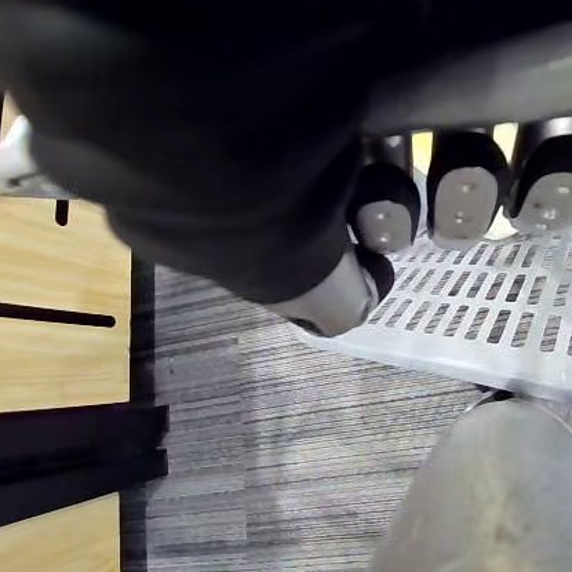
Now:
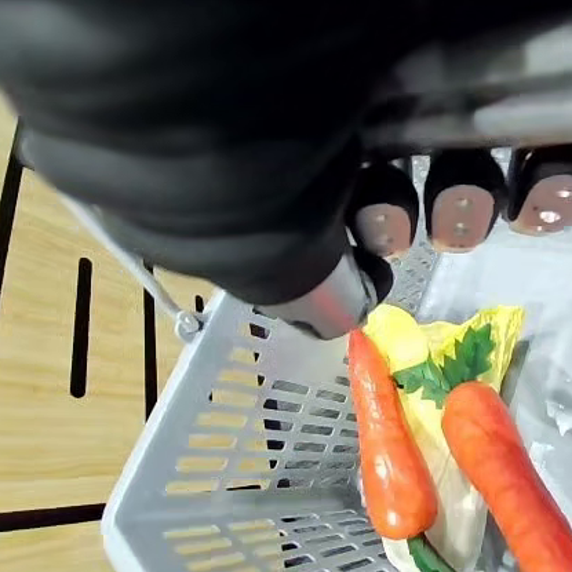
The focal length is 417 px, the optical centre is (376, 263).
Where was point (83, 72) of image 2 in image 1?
on the gripper
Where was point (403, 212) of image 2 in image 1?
on the gripper
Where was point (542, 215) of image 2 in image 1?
on the gripper
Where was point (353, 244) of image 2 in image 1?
on the gripper
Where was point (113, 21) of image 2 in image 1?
on the gripper
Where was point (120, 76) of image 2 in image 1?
on the gripper
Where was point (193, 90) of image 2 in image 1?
on the gripper
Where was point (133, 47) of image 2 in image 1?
on the gripper
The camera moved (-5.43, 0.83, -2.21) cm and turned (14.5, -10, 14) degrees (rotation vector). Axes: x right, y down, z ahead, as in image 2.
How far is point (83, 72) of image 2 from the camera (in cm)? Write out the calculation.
Same point in image 1: it moves with the camera, so can't triangulate
Depth by eye ≈ 4.6 cm
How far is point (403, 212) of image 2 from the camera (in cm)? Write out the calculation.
Same point in image 1: it moves with the camera, so can't triangulate
Depth by eye ≈ 9.4 cm
